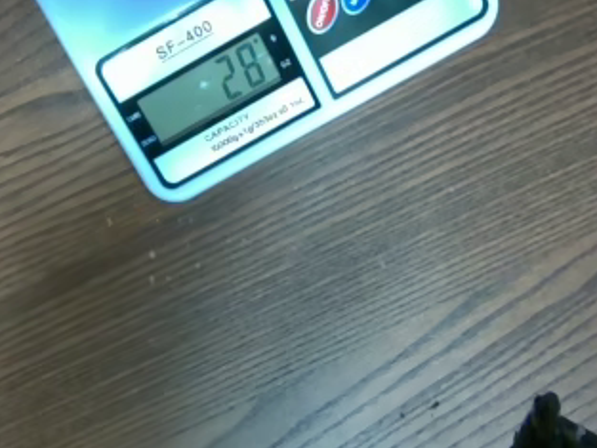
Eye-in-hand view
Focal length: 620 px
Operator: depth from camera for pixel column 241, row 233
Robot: Approx. 10.3 inches
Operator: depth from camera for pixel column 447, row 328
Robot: Approx. 11.1 inches
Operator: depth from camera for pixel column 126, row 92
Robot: Approx. 8.9 inches
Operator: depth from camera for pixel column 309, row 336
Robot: Approx. 10.8 inches
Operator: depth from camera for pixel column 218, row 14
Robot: Approx. 8.8 inches
